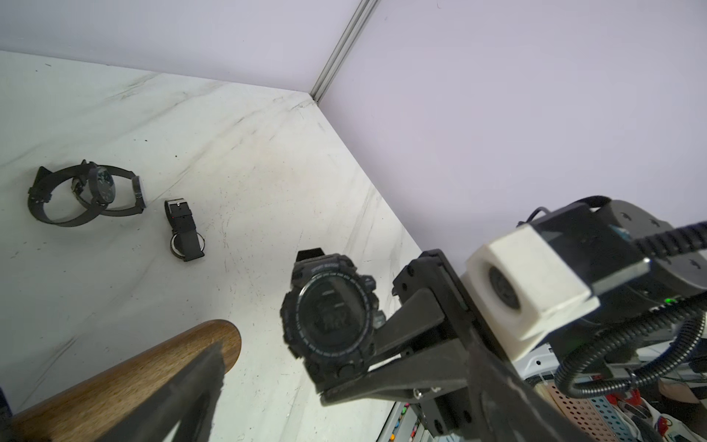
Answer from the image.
Along the tool's pointing axis, how far past the tip is the wooden stand at (146, 374)? I need it in m. Roughly is fine.
Approximately 0.06 m.

Moving forward 0.06 m along where it's aimed, does the hand stay short of the chunky black digital watch at (331, 309)?
No.

to reach the wooden stand at (146, 374) do the jaws go right?
No.

Vertical misalignment, gripper frame, to the wooden stand at (146, 374): how much and which way? I need it in m. Roughly is fine.
0.10 m down.

For this frame, decide whether the end effector is aligned with the chunky black digital watch at (331, 309) to within 0.028 m.
Yes.

